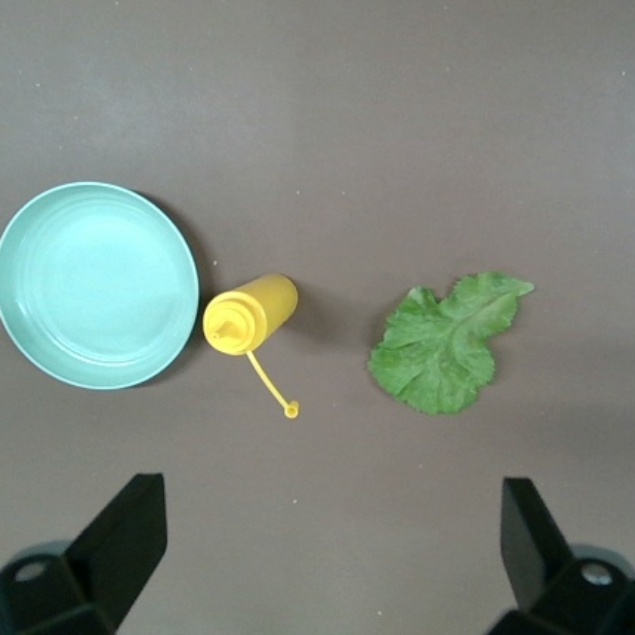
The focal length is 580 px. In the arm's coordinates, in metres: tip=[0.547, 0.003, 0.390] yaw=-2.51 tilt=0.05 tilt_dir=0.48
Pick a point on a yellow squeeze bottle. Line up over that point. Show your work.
Yellow squeeze bottle: at (246, 313)
Spot straight below the gripper: (381, 299)
Error right in the picture ≈ -0.091 m
Error up in the picture ≈ 0.012 m (measured in the arm's xy plane; from this camera angle, the point appears below the landing spot)
Picture right, in the arm's axes = (cos(yaw), sin(yaw)) = (cos(-2.51), sin(-2.51)) = (-0.807, -0.590)
Picture up, in the arm's axes = (-sin(yaw), cos(yaw)) = (0.590, -0.807)
Move = error right × picture right + error up × picture up = -0.091 × (-0.807, -0.590) + 0.012 × (0.590, -0.807) = (0.081, 0.044) m
Goal = tip + move = (0.547, 0.003) + (0.081, 0.044) = (0.628, 0.047) m
Length of the move = √(0.081² + 0.044²) = 0.092 m
Lined up to begin with (within 0.02 m)? 0.092 ≥ 0.02, so no
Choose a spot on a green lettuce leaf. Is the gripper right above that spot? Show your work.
Green lettuce leaf: at (434, 361)
Spot straight below the gripper: (381, 299)
Error right in the picture ≈ 0.051 m
Error up in the picture ≈ -0.059 m
Picture right, in the arm's axes = (cos(yaw), sin(yaw)) = (cos(-2.51), sin(-2.51)) = (-0.807, -0.590)
Picture up, in the arm's axes = (-sin(yaw), cos(yaw)) = (0.590, -0.807)
Move = error right × picture right + error up × picture up = 0.051 × (-0.807, -0.590) + (-0.059) × (0.590, -0.807) = (-0.076, 0.018) m
Goal = tip + move = (0.547, 0.003) + (-0.076, 0.018) = (0.471, 0.021) m
Length of the move = √((-0.076)² + 0.018²) = 0.078 m
Lined up (within 0.02 m)? 0.078 ≥ 0.02, so no
